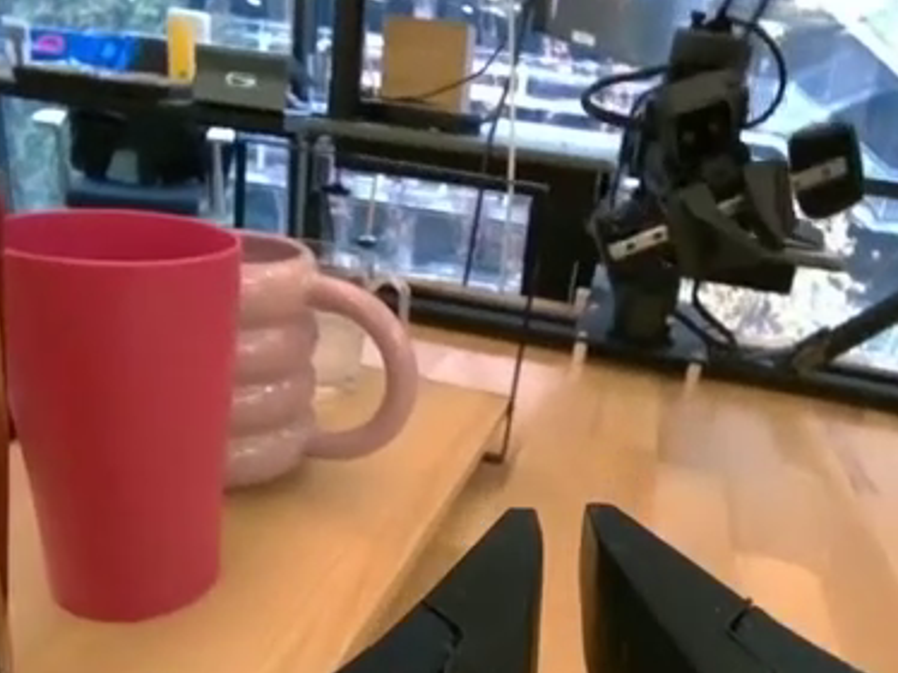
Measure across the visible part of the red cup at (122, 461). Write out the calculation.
Actual span ≈ 14.1 cm
Endpoints: (122, 212), (122, 618)
Apparent span = 618 − 212 = 406 px
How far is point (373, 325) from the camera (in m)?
0.329
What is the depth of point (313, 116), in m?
1.188
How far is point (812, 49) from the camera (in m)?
3.167
